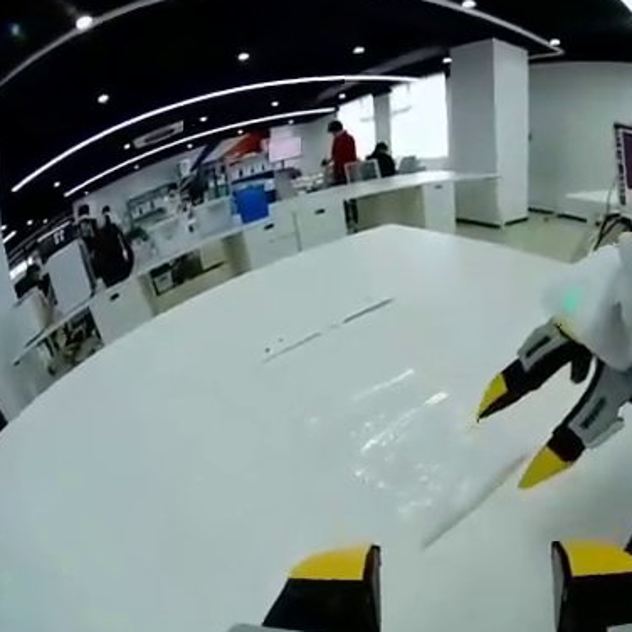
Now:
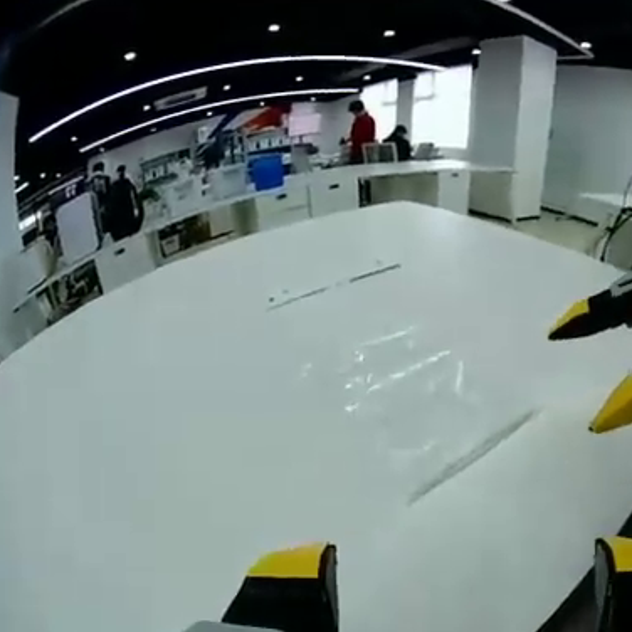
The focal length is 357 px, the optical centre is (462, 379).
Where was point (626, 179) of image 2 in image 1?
[610, 176]
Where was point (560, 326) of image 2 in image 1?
moved
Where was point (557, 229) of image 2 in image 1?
[546, 230]
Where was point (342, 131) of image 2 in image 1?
[323, 152]
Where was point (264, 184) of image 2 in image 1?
[250, 215]
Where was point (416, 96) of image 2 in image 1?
[392, 110]
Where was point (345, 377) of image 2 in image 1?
[346, 428]
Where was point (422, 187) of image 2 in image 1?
[408, 201]
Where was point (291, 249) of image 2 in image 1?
[283, 290]
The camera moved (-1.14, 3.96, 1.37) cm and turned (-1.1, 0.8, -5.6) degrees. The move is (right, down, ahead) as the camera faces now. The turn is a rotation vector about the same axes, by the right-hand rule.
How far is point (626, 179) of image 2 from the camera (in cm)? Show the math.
Same point in image 1: (610, 176)
Lens distortion: too large to triangulate
Depth: about 372.1 cm
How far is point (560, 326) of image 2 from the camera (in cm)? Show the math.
Same point in image 1: it moved, so can't triangulate
Depth: about 28.6 cm
